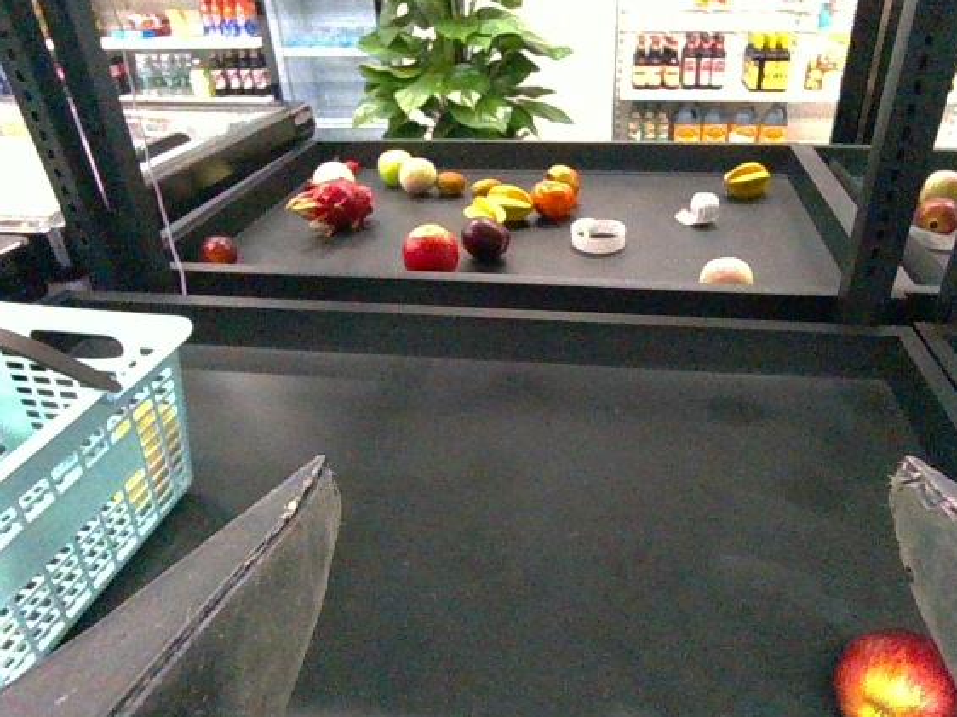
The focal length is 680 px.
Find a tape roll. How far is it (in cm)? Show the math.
Location: (595, 235)
Edges: (571, 236), (625, 236)
Apparent size = 625 - 571 = 54 px
True size ≈ 9.8 cm
Depth = focal length · true size / apparent size = 680 · 9.8 / 54 = 123.4 cm
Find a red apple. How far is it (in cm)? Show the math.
Location: (431, 249)
Edges: (402, 246), (458, 248)
Apparent size = √((458 - 402)² + (248 - 246)²) = 56 px
True size ≈ 9.1 cm
Depth = focal length · true size / apparent size = 680 · 9.1 / 56 = 110.5 cm
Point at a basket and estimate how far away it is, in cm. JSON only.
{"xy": [94, 462], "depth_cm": 55.5}
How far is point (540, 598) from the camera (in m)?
0.601
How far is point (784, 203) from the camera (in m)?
1.388
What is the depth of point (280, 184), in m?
1.424
